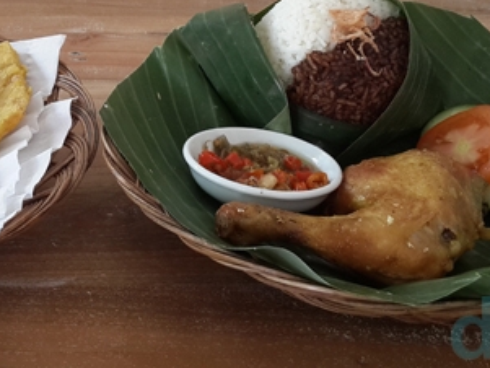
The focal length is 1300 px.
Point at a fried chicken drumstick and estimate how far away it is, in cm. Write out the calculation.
Location: (380, 219)
Edges: (217, 232), (481, 209)
Size in the image = sqrt((481 - 217)^2 + (232 - 209)^2) = 265 px
Actual size: about 10.5 cm
Distance = focal length * actual size / size in the image = 1300 * 10.5 / 265 = 51.5 cm
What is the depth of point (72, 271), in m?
0.550
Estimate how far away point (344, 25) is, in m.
0.611
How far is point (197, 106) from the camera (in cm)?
61.5
